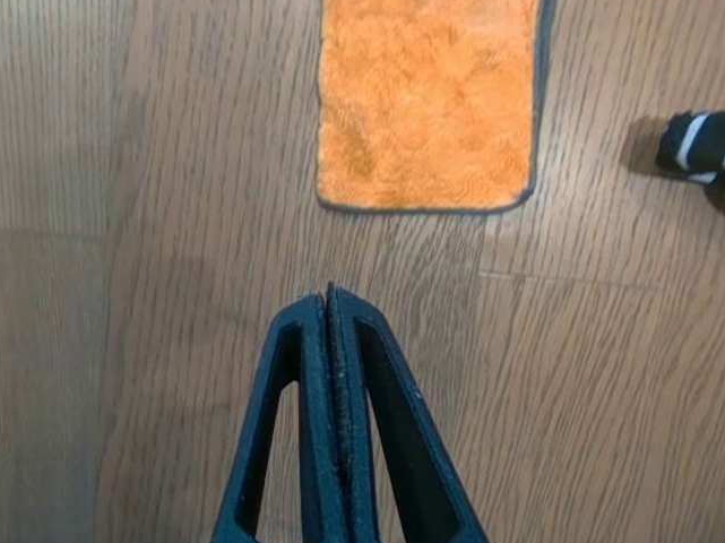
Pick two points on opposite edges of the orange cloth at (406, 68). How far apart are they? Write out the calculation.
Actual span ≈ 13.5 cm
Edge pixels: (320, 64), (534, 76)
Apparent span = √((534 - 320)² + (76 - 64)²) = 214 px
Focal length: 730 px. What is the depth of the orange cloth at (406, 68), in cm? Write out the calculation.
Distance from the camera = focal length · actual span / apparent span = 730 · 13.5 / 214 = 46.1 cm
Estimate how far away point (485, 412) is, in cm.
50.7
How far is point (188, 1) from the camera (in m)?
0.463
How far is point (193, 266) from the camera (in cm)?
49.6
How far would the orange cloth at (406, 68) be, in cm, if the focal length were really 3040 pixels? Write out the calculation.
Distance from the camera = focal length · actual span / apparent span = 3040 · 13.5 / 214 = 191.8 cm
